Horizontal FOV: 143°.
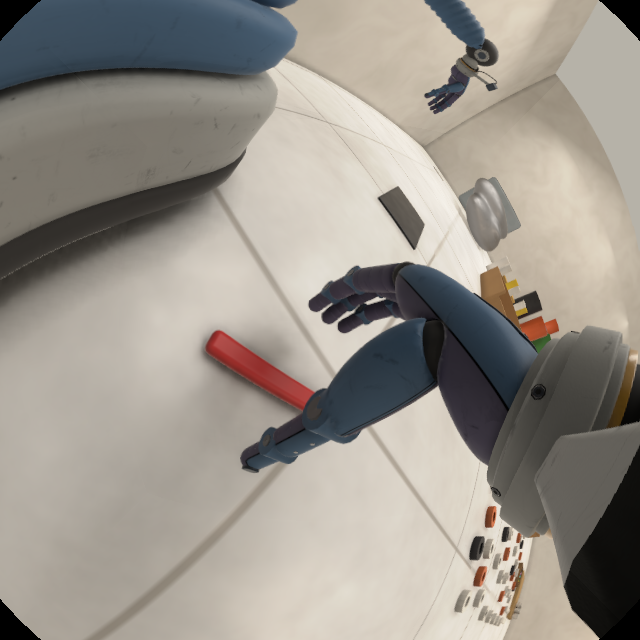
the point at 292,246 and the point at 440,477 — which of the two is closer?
the point at 292,246

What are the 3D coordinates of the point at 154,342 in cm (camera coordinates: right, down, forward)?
(-12.3, 1.7, 16.3)

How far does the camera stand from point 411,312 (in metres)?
0.104

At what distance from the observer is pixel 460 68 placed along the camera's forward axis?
1.152 feet

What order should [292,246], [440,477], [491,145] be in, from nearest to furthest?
[292,246], [440,477], [491,145]

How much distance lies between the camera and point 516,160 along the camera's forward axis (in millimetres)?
2244

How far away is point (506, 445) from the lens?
4.6 cm

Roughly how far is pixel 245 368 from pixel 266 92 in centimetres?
22.1

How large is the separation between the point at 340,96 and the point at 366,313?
1.262 meters

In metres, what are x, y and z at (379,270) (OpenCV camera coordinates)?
(0.035, -0.029, 0.148)

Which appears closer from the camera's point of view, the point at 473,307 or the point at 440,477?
the point at 473,307

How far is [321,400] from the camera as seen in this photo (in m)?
0.105

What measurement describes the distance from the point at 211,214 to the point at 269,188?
110 mm

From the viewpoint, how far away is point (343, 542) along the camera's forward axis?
7.86 inches

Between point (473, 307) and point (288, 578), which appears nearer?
point (473, 307)

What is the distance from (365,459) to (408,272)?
0.772ft

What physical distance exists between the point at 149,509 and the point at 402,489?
0.307m

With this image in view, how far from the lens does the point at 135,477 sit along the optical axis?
0.387 feet

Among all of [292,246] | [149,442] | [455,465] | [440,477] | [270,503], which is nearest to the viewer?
[149,442]

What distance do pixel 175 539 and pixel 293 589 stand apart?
12.8cm

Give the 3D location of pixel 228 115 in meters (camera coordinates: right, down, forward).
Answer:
(-0.058, -0.131, 0.119)

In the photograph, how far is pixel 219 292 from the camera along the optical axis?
0.215 metres

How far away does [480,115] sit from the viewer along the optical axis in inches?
86.41
